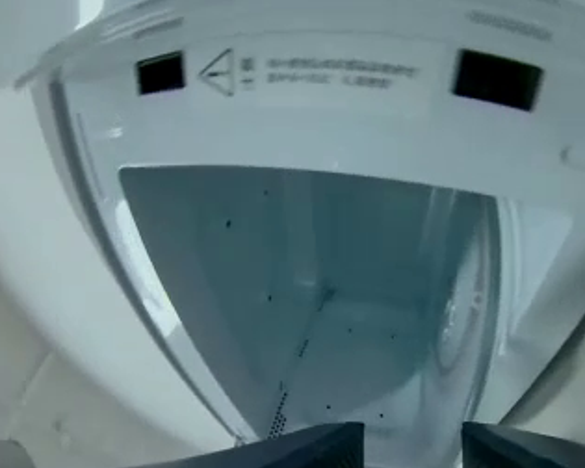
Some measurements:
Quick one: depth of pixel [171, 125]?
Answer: About 3.8 inches.
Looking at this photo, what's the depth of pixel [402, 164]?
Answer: About 2.9 inches.
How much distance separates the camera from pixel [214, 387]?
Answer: About 8.2 inches.
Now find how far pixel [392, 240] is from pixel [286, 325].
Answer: About 7.3 inches.
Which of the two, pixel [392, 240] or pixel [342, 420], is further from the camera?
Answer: Pixel [392, 240].
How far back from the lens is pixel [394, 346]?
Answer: About 13.7 inches.
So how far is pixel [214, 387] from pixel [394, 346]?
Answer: About 9.8 inches.
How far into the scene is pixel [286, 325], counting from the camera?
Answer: About 13.8 inches.
